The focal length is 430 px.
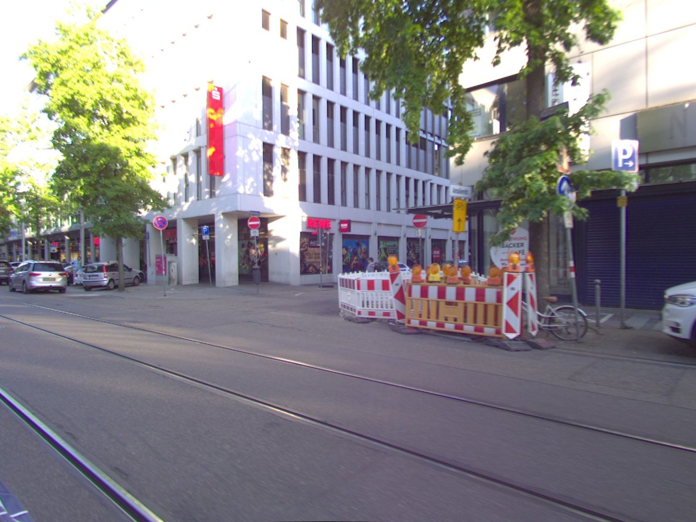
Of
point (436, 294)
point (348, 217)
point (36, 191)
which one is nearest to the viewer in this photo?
point (436, 294)

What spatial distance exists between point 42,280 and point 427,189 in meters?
27.1

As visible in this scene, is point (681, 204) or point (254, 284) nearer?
point (681, 204)

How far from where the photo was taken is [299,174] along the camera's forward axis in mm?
25102

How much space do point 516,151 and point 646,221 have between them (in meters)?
5.78

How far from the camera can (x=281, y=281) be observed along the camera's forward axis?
80.0 feet

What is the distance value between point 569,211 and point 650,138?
5.18 metres

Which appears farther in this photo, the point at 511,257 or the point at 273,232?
the point at 273,232

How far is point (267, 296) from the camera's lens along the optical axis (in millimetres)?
18546

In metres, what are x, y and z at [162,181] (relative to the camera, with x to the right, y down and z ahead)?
(-11.67, -4.84, 26.74)

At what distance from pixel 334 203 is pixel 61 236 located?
1241 inches

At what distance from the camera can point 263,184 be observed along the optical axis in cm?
2296

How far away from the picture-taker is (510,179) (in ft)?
26.8

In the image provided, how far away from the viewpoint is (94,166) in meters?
20.7

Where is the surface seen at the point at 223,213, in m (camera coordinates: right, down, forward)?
(-6.46, -2.40, 22.16)

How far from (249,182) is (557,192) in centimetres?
1636

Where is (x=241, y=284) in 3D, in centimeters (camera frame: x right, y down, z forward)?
(-605, 131, 2432)

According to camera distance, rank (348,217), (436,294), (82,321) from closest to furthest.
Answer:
(436,294) → (82,321) → (348,217)

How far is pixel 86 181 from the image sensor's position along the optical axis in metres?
20.5

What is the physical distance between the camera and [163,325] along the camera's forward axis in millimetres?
9753

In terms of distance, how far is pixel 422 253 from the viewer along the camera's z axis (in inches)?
1409

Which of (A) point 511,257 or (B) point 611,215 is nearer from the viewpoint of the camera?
(B) point 611,215

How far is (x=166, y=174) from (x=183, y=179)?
1.07 meters
